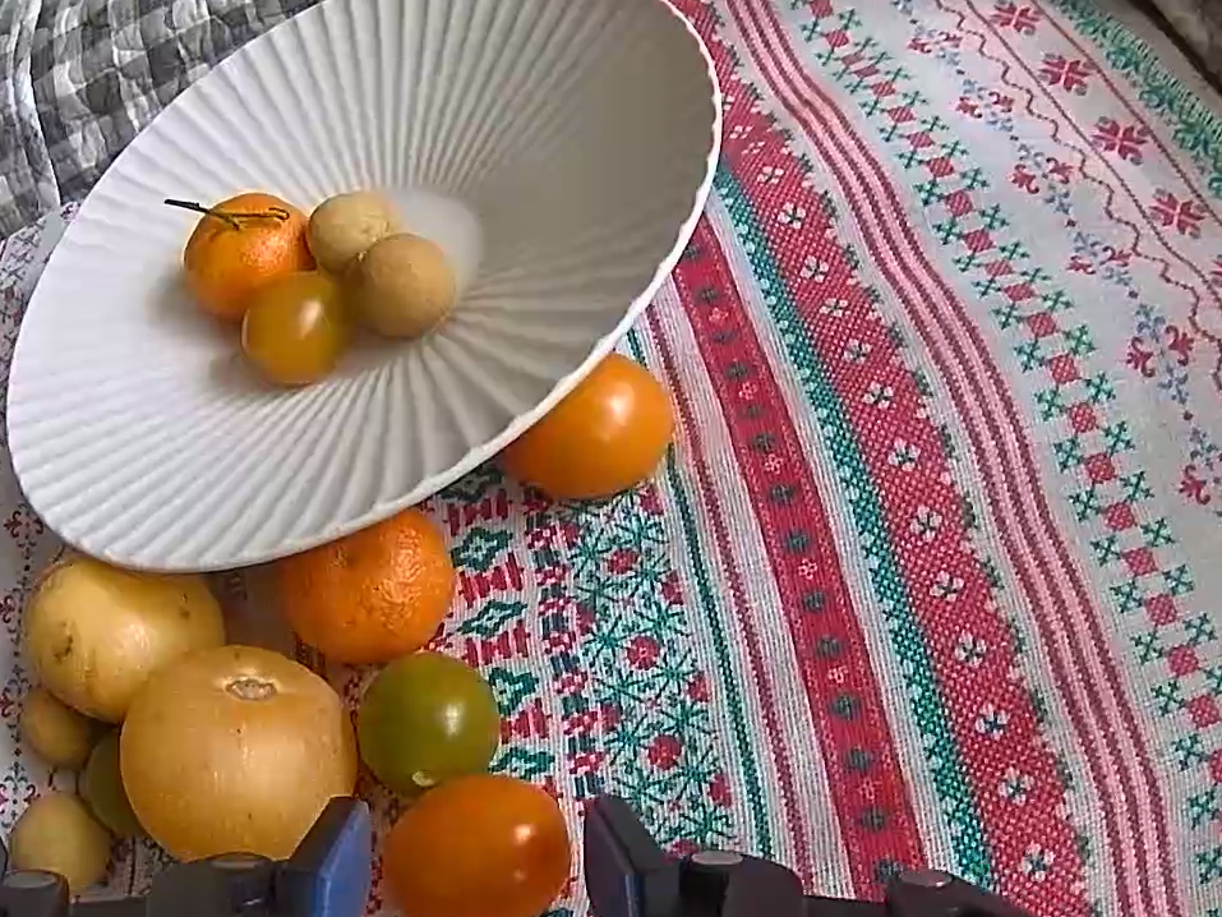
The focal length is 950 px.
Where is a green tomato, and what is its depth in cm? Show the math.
Position in the image: (429, 722)
Opposite edges: (359, 744), (494, 696)
Size in pixels = sqrt((494 - 359)^2 + (744 - 696)^2) = 143 px
True size: about 2.9 cm
Distance from the camera = focal length * true size / size in pixels = 950 * 2.9 / 143 = 19.3 cm
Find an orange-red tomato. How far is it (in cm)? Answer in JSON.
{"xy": [476, 856], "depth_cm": 16.6}
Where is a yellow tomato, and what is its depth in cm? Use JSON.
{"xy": [295, 328], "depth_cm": 23.1}
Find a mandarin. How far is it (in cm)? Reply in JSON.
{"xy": [244, 252], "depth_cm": 24.0}
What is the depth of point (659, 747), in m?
0.18
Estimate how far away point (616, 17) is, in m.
0.21
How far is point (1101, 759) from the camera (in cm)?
14.3
